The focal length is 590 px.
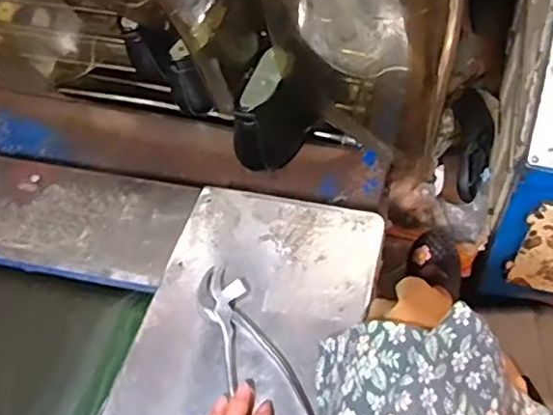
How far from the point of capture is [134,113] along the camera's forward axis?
937 mm

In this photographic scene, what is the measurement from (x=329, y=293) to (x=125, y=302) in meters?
0.229

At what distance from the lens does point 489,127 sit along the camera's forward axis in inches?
46.07

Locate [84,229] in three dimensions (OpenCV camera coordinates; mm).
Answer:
(-217, 22, 733)

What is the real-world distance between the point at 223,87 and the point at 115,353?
1.149ft

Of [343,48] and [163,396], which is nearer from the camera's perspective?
[163,396]

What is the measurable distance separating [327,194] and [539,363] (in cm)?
63.9

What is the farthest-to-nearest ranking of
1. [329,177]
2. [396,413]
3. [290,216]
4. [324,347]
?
1. [329,177]
2. [290,216]
3. [324,347]
4. [396,413]

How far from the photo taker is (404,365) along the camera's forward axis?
471 millimetres

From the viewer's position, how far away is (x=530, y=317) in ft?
3.836

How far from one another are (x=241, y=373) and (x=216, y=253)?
0.133 metres

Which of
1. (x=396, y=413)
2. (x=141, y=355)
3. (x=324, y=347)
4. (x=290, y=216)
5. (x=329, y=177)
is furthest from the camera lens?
(x=329, y=177)

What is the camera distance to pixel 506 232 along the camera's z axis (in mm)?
1017

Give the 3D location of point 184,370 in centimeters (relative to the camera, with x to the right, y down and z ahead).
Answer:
(-8.7, 15.9, 63.2)

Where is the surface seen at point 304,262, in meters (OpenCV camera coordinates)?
(0.033, 0.059, 0.665)

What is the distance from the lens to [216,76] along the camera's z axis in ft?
2.588

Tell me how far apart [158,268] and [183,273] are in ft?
0.102

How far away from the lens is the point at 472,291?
120.9 cm

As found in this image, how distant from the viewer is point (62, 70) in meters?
0.960

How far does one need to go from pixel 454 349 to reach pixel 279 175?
406 mm

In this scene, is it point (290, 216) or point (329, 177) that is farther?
point (329, 177)

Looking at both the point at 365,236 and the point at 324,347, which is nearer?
the point at 324,347

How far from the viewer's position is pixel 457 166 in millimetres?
1153
